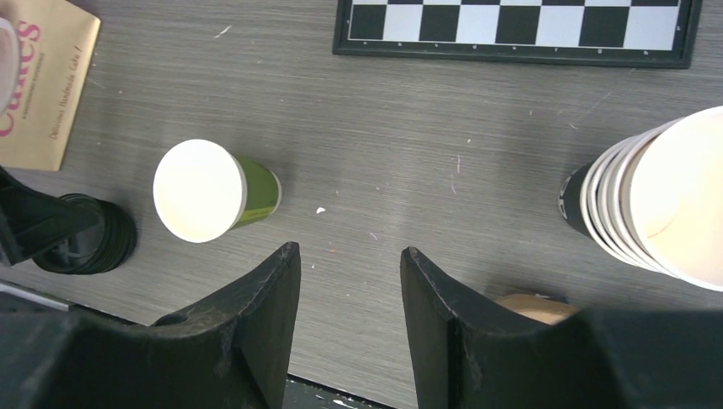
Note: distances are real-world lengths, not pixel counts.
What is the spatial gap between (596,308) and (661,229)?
19.9 cm

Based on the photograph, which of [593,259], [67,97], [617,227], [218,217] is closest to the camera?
[617,227]

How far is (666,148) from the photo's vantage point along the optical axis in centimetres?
17.9

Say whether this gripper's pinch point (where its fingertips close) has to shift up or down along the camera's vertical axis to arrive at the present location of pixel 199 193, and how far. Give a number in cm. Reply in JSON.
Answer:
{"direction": "up", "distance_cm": 3.1}

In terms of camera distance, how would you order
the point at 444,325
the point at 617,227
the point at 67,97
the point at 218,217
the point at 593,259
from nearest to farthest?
the point at 444,325 → the point at 617,227 → the point at 218,217 → the point at 593,259 → the point at 67,97

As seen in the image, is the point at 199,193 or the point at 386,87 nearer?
the point at 199,193

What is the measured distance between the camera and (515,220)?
0.36 m

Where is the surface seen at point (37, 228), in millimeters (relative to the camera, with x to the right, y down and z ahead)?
(-285, 18, 325)

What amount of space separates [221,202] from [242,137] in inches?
5.50

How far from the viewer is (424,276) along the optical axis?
10.7 centimetres

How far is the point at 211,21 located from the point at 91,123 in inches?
8.36

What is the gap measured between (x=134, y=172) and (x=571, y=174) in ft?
1.64

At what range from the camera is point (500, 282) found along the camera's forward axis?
36.4cm

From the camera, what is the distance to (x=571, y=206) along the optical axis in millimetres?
296

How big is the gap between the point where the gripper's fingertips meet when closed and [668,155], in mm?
165

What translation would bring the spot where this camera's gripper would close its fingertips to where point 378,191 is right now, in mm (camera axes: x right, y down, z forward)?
(26, -37, 242)

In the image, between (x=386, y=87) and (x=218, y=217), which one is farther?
(x=386, y=87)

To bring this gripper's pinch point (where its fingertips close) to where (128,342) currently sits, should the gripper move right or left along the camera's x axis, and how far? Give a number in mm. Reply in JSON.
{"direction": "left", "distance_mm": 23}

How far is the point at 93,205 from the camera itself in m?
0.42

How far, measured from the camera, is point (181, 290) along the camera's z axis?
452mm

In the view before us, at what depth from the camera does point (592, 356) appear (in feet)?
0.12

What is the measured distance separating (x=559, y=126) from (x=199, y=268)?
1.391 feet

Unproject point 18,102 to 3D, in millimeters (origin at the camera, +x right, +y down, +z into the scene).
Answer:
(-393, -124, 424)

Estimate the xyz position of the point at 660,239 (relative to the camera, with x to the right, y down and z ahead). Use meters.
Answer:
(0.150, 0.015, 0.181)

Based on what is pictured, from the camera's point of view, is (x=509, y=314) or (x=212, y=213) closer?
(x=509, y=314)

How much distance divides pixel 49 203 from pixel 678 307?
0.58 meters

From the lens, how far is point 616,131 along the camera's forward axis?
0.34 m
